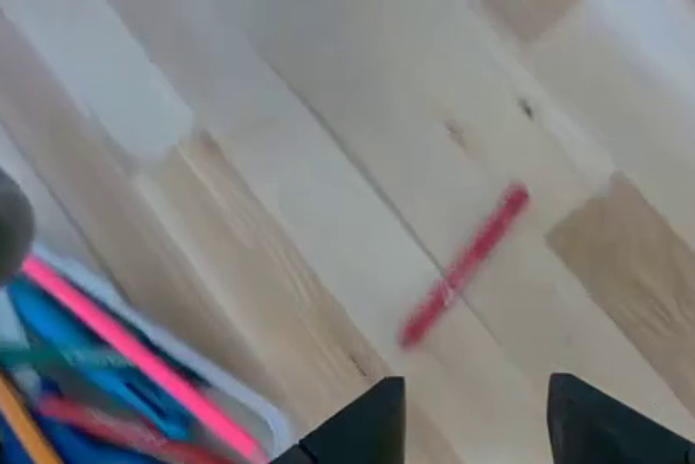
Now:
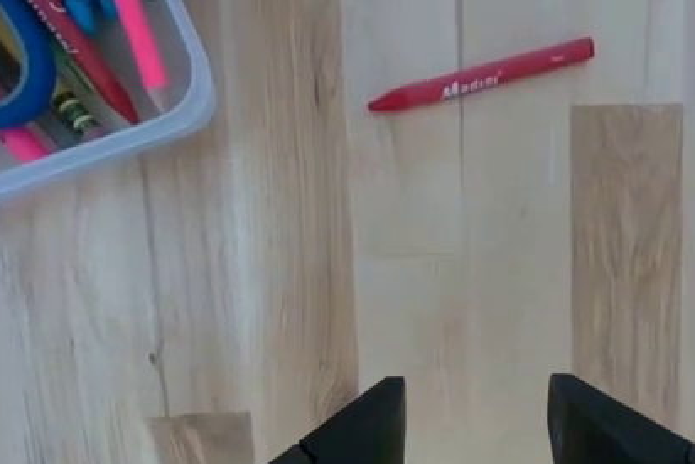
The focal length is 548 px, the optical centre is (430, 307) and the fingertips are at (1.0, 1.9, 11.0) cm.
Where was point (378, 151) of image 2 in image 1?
[431, 372]
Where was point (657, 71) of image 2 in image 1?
[585, 167]
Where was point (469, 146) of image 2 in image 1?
[492, 321]
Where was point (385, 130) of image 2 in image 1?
[424, 355]
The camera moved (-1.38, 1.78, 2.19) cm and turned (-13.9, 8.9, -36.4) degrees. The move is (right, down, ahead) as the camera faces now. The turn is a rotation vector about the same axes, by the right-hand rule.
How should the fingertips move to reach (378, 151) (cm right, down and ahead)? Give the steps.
In image 1: (431, 372)
Lens distortion: small
With the camera's turn undone = (431, 372) rotated by (13.9, -8.9, 36.4) degrees = (352, 208)
Disparity in y = 208 - 151 = 57 px
Pixels from centre = 208 - 307 = -99 px
Depth = (focal length · move down - pixels from centre · move ahead) / disparity = (548 · 1.78 - (-99) · 2.19) / 57 = (975.44 - (-216.81)) / 57 = 1192.25 / 57 = 20.9 cm
Right of the camera = (x - centre x) · depth / focal length = (378 - 430) · 20.9 / 548 = -2.0 cm
Down from the camera = (y - centre y) · depth / focal length = (151 - 307) · 20.9 / 548 = -5.9 cm
Offset = (right, down, depth) - fingertips = (-2.0, -5.9, 20.9) - (1.0, 1.9, 11.0) = (-3.0, -7.8, 9.9) cm
Between the fingers? no
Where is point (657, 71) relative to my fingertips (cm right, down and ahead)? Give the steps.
In image 1: (585, 167)
Lens distortion: small
With the camera's turn undone = (585, 167) rotated by (13.9, -8.9, 36.4) degrees = (604, 134)
Disparity in y = 134 - 71 = 63 px
Pixels from centre = 134 - 307 = -173 px
Depth = (focal length · move down - pixels from centre · move ahead) / disparity = (548 · 1.78 - (-173) · 2.19) / 63 = (975.44 - (-378.87)) / 63 = 1354.31 / 63 = 21.5 cm
Right of the camera = (x - centre x) · depth / focal length = (657 - 430) · 21.5 / 548 = 8.9 cm
Down from the camera = (y - centre y) · depth / focal length = (71 - 307) · 21.5 / 548 = -9.3 cm
Offset = (right, down, depth) - fingertips = (8.9, -9.3, 21.5) - (1.0, 1.9, 11.0) = (7.9, -11.2, 10.5) cm
Between the fingers? no
